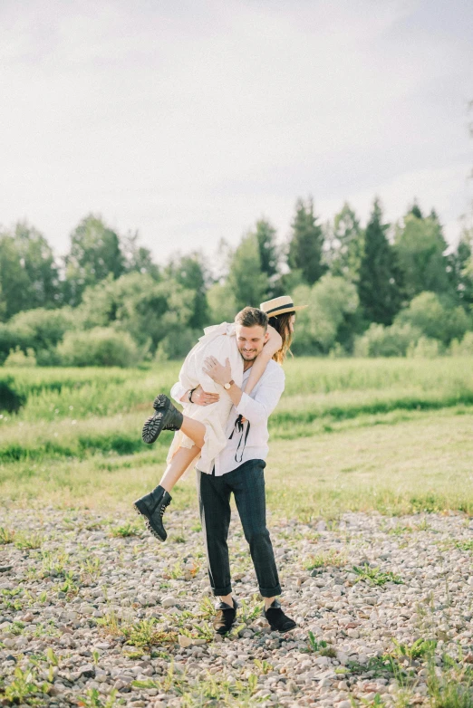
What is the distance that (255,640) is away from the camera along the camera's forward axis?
4.53 m

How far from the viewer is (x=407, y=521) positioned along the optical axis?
7.69m

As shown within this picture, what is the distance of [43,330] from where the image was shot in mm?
33250

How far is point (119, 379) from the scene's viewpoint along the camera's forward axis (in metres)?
23.2

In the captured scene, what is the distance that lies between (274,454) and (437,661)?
8538mm

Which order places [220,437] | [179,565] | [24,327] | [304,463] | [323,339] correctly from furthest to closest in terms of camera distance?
[323,339] → [24,327] → [304,463] → [179,565] → [220,437]

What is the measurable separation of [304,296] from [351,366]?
24.3m

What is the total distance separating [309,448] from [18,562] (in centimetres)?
796

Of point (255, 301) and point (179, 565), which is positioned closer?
point (179, 565)

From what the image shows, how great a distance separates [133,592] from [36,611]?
0.85 metres

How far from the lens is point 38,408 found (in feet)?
56.3

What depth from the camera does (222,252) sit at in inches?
2088

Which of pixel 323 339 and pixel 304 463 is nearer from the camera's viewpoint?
pixel 304 463

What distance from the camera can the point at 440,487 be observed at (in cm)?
904

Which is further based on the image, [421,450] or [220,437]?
[421,450]

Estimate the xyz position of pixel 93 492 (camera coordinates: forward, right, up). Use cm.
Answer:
(932, -222, -216)

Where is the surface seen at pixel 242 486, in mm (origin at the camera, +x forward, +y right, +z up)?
(4406, 43, -975)

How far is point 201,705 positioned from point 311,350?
151 feet

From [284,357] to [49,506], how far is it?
5075mm

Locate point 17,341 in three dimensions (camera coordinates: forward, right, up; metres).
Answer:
(31.69, -11.56, 0.65)

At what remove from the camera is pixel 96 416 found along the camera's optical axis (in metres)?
16.6

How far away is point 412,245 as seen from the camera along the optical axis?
55.0 meters

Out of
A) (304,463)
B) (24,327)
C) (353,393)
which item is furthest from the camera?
(24,327)
